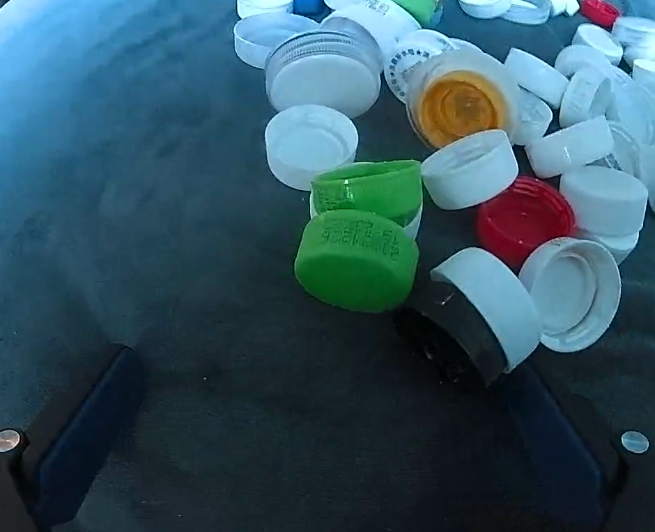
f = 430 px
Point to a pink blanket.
No pink blanket in view, so I can't say.
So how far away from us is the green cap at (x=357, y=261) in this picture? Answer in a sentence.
The distance between the camera and the green cap at (x=357, y=261) comes out to 96 mm.
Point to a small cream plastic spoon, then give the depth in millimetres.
This image doesn't seem to have a small cream plastic spoon in it.
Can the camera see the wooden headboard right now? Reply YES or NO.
NO
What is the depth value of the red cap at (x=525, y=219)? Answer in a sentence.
Seen from the camera, the red cap at (x=525, y=219) lies at a depth of 123 mm.
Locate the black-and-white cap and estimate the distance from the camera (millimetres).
(x=479, y=324), 92 mm
